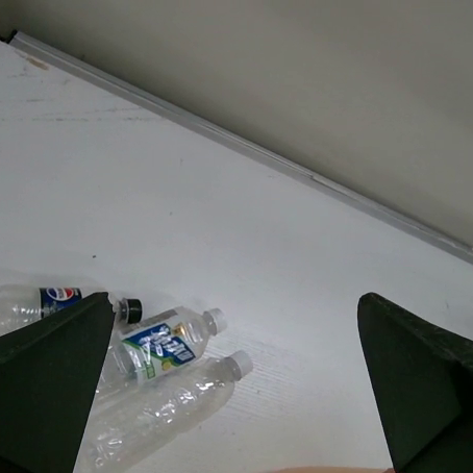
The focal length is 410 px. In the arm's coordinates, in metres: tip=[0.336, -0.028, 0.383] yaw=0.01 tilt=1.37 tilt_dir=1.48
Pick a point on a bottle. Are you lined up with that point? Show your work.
Bottle: at (144, 421)
Spot straight below the gripper: (105, 404)
Gap right in the image ~ 0.044 m
Gap up in the image ~ -0.016 m
Image right, in the arm's axes = (cos(yaw), sin(yaw)) = (cos(0.01), sin(0.01)) = (1.000, 0.010)
Image up, in the arm's axes = (-sin(yaw), cos(yaw)) = (-0.010, 1.000)
Move = gap right * image right + gap up * image up = 0.044 * (1.000, 0.010) + (-0.016) * (-0.010, 1.000) = (0.044, -0.016) m
Target = tip + move = (0.336, -0.028) + (0.044, -0.016) = (0.380, -0.044) m
Length of the move = sqrt(0.044**2 + (-0.016)**2) = 0.047 m
Lined up (within 0.02 m)? 0.047 >= 0.02, so no
